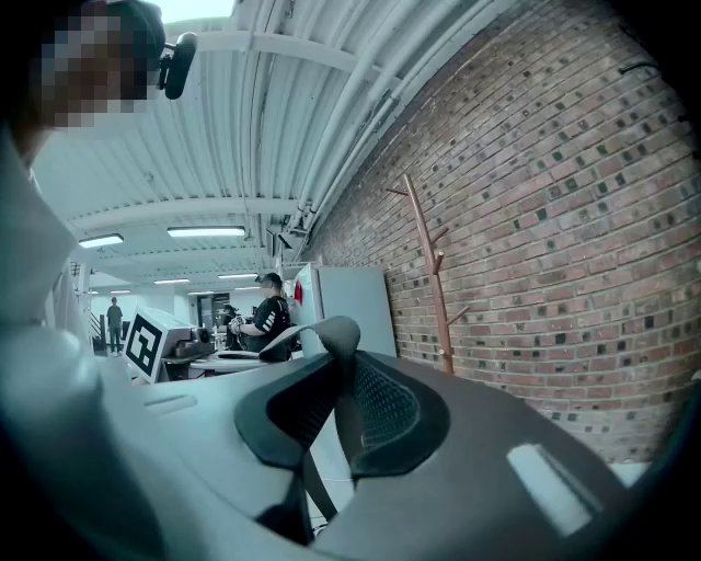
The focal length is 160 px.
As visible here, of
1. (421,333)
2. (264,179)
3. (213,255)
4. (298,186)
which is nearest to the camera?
(421,333)

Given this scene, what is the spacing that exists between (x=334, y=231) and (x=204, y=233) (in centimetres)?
191.0

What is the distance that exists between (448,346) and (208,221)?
11.677 feet

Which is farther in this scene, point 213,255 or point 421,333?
point 213,255

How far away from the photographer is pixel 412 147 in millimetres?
887

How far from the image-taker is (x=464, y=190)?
0.652 m

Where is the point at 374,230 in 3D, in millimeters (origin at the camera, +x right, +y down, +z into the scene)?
(191, -385, 1343)

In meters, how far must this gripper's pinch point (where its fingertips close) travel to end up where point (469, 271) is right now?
0.814

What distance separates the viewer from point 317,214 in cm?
210.1

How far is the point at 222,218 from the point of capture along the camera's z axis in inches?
91.66

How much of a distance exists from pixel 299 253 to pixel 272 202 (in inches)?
56.73

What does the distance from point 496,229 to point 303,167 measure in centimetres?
205.1

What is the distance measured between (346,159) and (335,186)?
0.330 metres

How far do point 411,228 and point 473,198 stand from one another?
41.6cm

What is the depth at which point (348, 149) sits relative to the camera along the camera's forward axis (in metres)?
1.198

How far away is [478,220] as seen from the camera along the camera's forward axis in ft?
2.044

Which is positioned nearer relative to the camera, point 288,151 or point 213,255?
point 288,151

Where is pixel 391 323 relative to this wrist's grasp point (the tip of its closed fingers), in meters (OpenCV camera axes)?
(0.287, 0.273, 0.996)

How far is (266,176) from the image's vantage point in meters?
1.791

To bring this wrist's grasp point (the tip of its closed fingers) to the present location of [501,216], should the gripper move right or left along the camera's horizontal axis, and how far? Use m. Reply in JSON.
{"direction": "right", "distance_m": 0.634}

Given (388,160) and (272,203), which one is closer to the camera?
(388,160)

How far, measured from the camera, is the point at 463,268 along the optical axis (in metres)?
0.710

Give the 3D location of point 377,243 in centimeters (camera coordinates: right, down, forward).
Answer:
(21.2, -26.7, 131.2)

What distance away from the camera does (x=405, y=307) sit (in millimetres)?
1076

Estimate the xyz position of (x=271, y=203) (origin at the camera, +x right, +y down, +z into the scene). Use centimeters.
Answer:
(-117.5, -108.0, 217.5)

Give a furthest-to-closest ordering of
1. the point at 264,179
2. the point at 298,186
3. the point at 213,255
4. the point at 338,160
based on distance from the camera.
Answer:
the point at 213,255 > the point at 298,186 > the point at 264,179 > the point at 338,160

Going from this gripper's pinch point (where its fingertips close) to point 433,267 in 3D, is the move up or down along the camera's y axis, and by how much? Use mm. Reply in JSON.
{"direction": "up", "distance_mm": 82}
